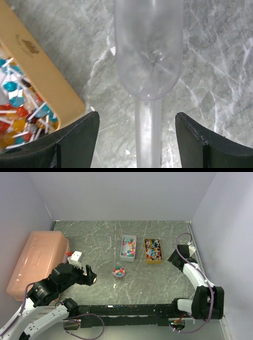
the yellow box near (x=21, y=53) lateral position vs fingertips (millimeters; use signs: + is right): -118
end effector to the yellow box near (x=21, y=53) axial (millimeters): 69
